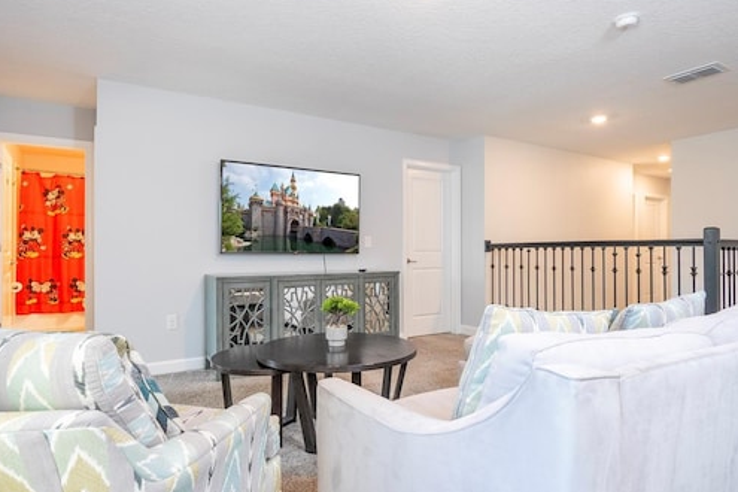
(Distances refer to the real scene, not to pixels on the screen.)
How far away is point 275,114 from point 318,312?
1.83m

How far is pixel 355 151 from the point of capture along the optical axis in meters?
4.87

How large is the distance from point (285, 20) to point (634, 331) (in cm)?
229

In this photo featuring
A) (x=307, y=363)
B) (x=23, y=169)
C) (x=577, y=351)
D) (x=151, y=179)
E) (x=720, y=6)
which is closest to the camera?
(x=577, y=351)

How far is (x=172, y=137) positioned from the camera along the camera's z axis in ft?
12.5

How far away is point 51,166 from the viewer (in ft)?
21.4

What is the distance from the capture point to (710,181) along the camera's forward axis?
214 inches

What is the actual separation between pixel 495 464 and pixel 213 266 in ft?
11.2

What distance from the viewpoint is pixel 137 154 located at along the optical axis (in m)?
3.66

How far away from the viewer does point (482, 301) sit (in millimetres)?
5369

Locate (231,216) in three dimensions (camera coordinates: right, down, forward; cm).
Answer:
(-117, -25, 404)

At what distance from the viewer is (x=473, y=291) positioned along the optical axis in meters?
5.50

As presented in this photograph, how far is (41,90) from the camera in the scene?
12.3ft

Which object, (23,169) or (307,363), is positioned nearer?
(307,363)

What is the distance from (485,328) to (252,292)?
278 centimetres

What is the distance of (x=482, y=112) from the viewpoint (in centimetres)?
449

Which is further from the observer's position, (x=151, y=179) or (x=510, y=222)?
(x=510, y=222)

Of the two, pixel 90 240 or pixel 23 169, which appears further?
pixel 23 169

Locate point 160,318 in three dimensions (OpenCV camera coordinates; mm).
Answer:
(-1670, 576, 3755)

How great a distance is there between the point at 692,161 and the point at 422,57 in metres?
4.02

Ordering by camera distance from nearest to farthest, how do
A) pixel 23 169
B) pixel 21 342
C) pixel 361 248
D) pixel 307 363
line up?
pixel 21 342
pixel 307 363
pixel 361 248
pixel 23 169

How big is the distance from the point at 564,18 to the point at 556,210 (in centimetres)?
368

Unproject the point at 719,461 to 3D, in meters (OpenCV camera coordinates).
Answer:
(0.81, 0.50, 1.17)
